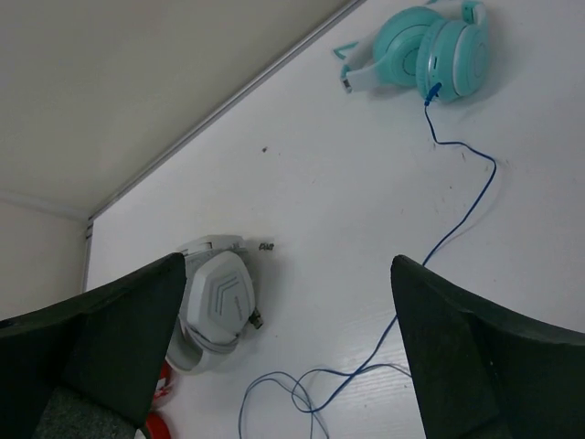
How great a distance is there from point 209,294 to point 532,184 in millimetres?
357

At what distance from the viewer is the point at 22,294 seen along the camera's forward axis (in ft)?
2.640

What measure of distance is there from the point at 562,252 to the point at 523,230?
1.39 inches

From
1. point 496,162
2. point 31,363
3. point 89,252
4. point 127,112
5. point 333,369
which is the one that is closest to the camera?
point 31,363

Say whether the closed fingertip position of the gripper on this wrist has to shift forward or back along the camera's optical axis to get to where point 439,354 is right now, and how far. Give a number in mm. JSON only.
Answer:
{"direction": "back", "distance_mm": 51}

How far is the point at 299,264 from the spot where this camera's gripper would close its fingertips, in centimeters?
32.9

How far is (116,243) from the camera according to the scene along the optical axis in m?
0.803

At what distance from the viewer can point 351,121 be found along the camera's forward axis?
49.6cm

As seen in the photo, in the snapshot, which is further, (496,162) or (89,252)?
(89,252)

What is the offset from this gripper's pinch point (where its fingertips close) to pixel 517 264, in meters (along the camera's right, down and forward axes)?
(0.204, 0.024, 0.175)

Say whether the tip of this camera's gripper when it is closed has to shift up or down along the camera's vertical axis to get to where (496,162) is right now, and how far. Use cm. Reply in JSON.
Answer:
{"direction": "up", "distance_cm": 7.4}

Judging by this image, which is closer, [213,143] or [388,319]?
[388,319]

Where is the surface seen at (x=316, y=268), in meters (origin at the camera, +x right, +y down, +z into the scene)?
(0.020, 0.065, 0.456)

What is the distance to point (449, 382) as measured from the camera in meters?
0.091

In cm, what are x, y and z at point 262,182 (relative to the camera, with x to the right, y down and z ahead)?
(-6.0, -5.4, 56.7)

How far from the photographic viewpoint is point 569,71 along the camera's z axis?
0.346m

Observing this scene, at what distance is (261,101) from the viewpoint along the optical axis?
0.635 meters

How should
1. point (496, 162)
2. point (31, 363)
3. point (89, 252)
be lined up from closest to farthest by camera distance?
point (31, 363) → point (496, 162) → point (89, 252)

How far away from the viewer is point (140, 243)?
2.428 ft

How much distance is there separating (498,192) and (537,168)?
3.9 centimetres

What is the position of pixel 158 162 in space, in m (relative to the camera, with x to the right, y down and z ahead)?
(-0.323, -0.124, 0.813)

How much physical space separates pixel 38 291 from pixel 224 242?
0.642 m

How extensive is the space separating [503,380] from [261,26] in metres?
0.664

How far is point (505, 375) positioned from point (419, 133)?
395 mm

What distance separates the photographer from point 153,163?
0.827 metres

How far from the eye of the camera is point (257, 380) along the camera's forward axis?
457mm

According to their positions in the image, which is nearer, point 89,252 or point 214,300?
point 214,300
